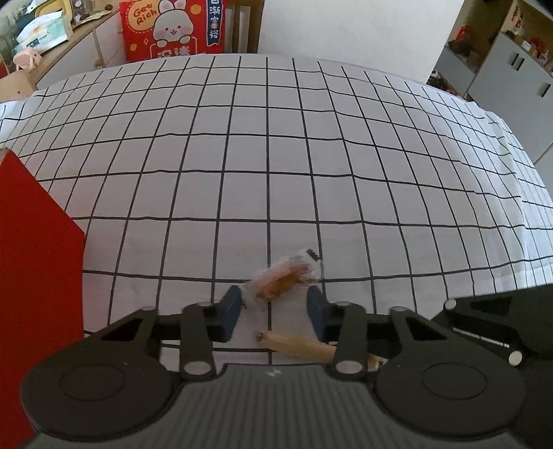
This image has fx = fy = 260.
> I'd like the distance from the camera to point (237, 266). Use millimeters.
176 millimeters
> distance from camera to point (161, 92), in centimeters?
26.0 centimeters
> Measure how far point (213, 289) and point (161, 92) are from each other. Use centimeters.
24.7 centimeters
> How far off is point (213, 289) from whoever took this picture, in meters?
0.166 meters
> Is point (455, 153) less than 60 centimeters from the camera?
Yes
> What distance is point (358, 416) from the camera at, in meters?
0.042 meters
